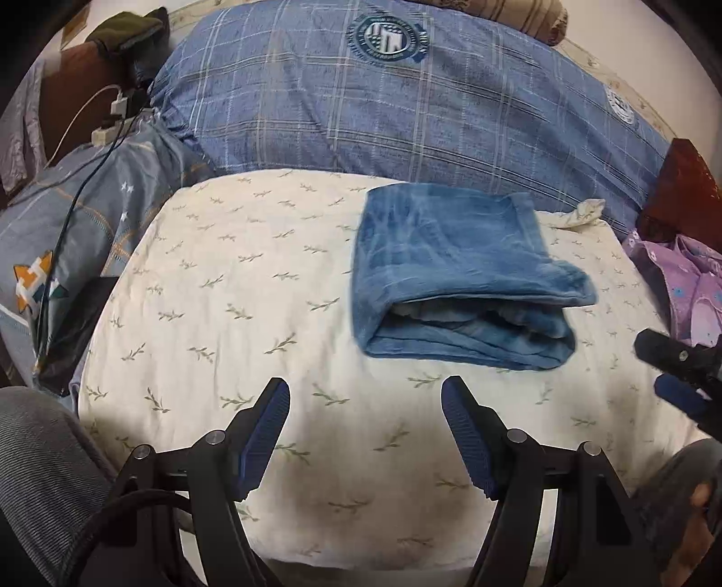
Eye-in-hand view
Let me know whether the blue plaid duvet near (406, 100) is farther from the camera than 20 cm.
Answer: yep
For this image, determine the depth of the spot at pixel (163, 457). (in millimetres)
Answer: 60 mm
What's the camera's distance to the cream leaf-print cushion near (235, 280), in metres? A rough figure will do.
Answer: 0.31 m
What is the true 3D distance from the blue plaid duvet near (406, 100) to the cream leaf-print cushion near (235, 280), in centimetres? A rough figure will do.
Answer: 54 cm
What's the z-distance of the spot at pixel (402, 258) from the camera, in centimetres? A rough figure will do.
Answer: 25 cm
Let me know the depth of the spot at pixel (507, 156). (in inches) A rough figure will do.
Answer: 22 in
